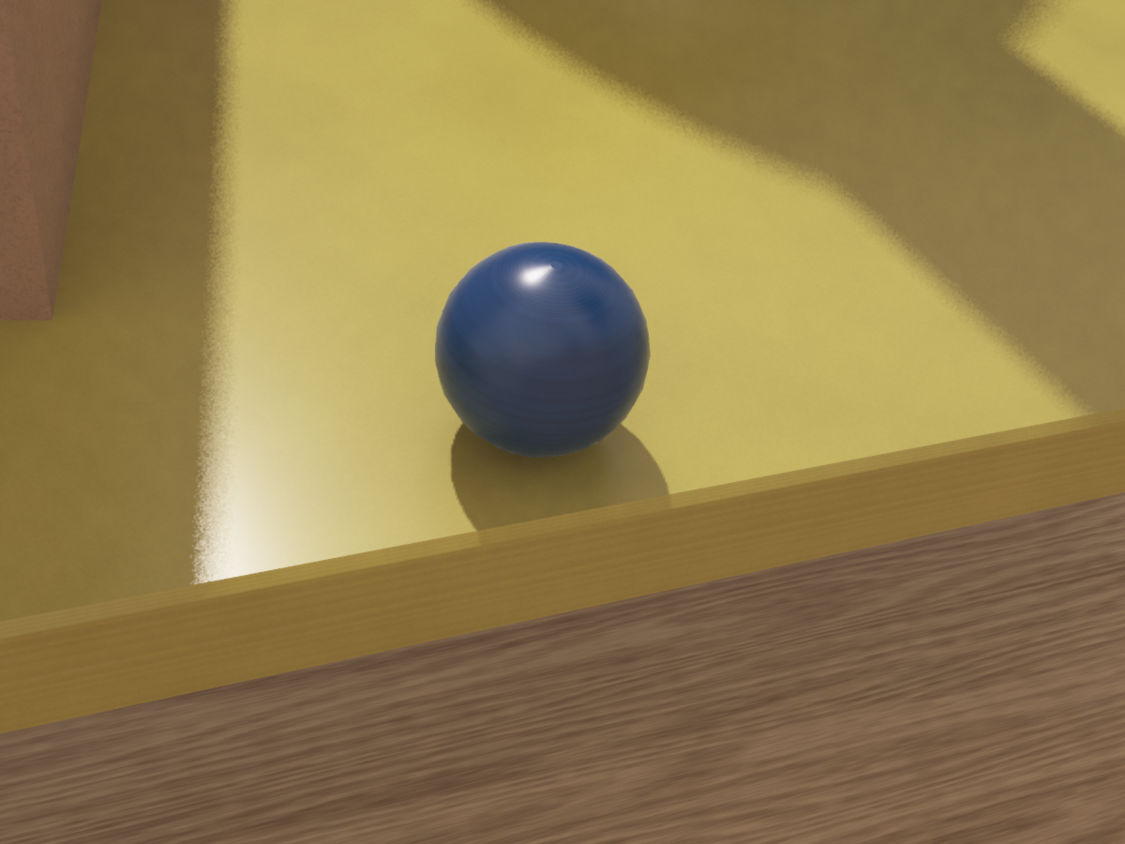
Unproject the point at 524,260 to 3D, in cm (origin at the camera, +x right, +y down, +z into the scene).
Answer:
(-0.7, -2.9, 25.1)

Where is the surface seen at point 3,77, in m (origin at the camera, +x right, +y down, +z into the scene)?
(-0.095, -0.059, 0.242)

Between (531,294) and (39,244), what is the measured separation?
96 millimetres

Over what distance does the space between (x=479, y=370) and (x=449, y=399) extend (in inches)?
0.54

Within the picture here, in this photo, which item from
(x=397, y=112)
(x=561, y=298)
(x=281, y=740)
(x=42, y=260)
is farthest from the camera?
(x=281, y=740)

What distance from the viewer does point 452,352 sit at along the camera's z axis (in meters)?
0.251

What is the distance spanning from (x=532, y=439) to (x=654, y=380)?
48 millimetres

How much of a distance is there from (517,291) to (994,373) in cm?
11.9

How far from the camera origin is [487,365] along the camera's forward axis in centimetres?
24.6

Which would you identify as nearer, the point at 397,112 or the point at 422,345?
the point at 422,345

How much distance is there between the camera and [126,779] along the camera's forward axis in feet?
4.049

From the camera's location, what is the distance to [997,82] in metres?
0.401

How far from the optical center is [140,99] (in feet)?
1.110

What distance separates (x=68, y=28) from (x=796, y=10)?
209mm

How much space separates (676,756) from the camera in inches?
52.22

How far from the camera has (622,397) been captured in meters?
0.253

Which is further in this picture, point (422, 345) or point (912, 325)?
point (912, 325)

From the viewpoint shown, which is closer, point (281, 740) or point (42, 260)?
point (42, 260)

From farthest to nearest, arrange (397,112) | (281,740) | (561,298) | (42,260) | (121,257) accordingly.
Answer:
(281,740)
(397,112)
(121,257)
(42,260)
(561,298)

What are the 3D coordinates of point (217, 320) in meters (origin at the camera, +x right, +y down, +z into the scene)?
(-0.070, -0.021, 0.287)

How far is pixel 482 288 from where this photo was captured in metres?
0.250

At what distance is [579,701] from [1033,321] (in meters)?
1.076

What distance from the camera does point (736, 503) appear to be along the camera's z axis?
275 mm
